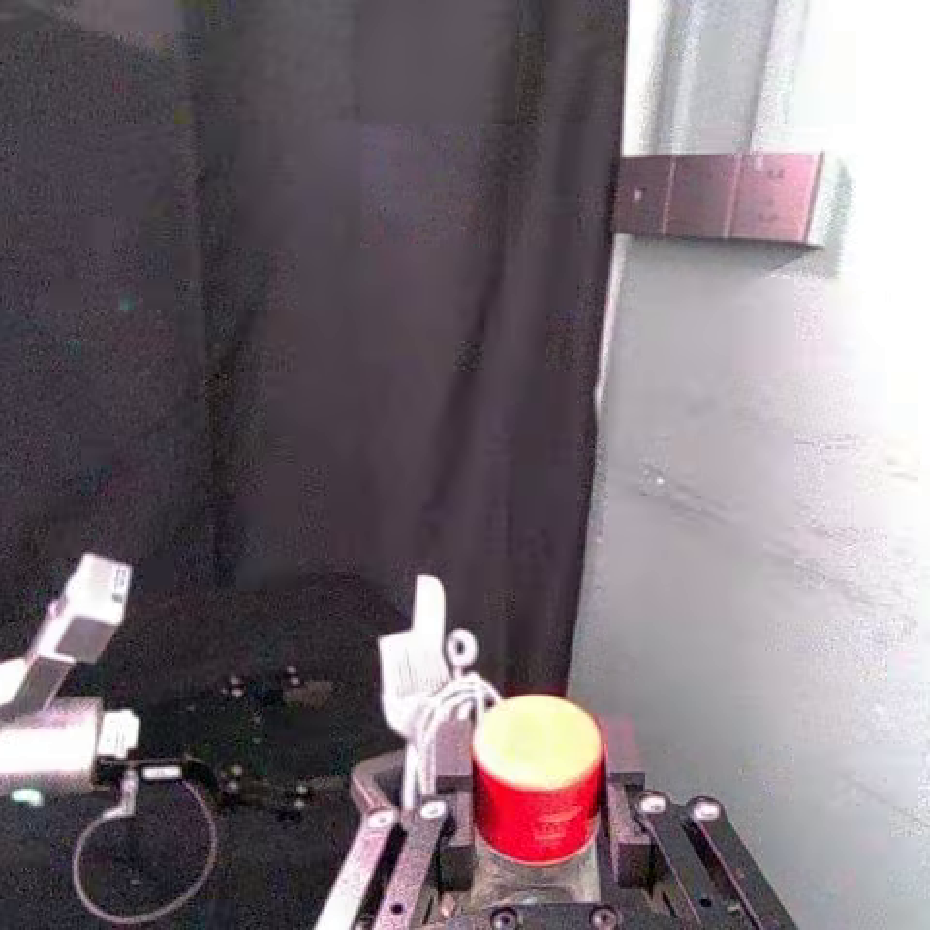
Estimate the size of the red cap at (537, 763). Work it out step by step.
Physical size ≈ 3.5 cm
Opposite edges: (537, 696), (537, 863)
Size in pixels = 863 - 696 = 167 px
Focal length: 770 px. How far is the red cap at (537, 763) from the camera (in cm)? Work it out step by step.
Depth = focal length × physical size / size in pixels = 770 × 3.5 / 167 = 16.1 cm
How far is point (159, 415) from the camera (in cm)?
81.7
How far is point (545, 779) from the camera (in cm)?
15.6
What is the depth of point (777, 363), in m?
0.812
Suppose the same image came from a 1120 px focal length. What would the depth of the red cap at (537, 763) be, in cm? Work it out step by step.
Depth = focal length × physical size / size in pixels = 1120 × 3.5 / 167 = 23.5 cm
